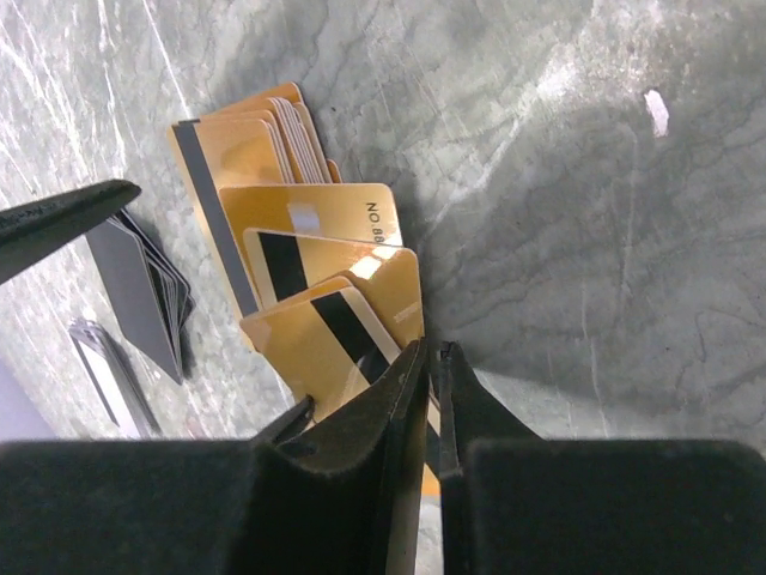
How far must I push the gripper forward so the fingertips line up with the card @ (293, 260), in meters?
0.022 m.
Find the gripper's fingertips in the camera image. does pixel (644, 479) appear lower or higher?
Lower.
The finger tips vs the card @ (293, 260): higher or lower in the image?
Lower.
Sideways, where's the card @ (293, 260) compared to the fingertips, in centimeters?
4.1 cm to the left.
